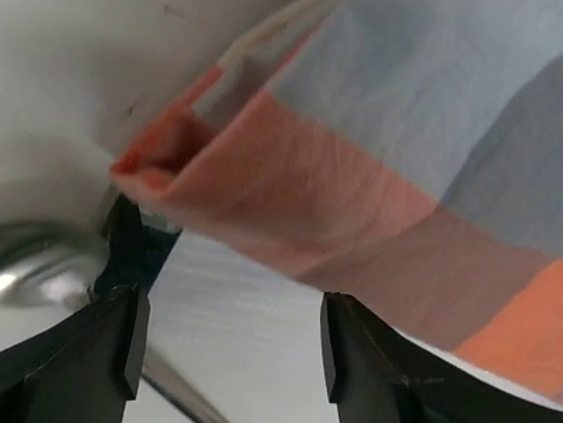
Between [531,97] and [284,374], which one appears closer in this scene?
[531,97]

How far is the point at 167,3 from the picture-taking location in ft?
0.394

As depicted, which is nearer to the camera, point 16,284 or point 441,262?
point 16,284

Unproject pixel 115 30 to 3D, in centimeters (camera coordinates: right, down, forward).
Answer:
(-3.6, -3.9, 12.0)

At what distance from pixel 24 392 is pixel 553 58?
15.5 cm

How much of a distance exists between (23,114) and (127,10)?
0.034 m

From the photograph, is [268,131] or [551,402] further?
[551,402]

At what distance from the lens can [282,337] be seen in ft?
0.666

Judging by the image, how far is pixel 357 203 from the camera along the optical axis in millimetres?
153

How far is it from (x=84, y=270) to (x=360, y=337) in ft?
0.268

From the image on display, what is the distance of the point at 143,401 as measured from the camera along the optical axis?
0.672ft

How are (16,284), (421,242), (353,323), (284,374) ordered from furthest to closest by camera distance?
1. (284,374)
2. (421,242)
3. (16,284)
4. (353,323)

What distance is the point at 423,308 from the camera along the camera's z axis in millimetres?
210

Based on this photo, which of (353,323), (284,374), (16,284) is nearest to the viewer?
(353,323)

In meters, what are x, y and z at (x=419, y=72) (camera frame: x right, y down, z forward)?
(0.034, -0.034, 0.139)

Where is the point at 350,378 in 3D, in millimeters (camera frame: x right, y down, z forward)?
(14, 35, 114)

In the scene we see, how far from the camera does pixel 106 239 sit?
0.491 feet

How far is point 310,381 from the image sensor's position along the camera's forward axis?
0.751 ft

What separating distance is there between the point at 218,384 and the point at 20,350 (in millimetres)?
125

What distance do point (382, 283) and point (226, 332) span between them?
5.8 centimetres

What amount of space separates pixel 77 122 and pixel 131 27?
0.086 ft

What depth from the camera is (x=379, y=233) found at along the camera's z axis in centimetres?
16.2

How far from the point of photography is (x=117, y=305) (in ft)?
0.426
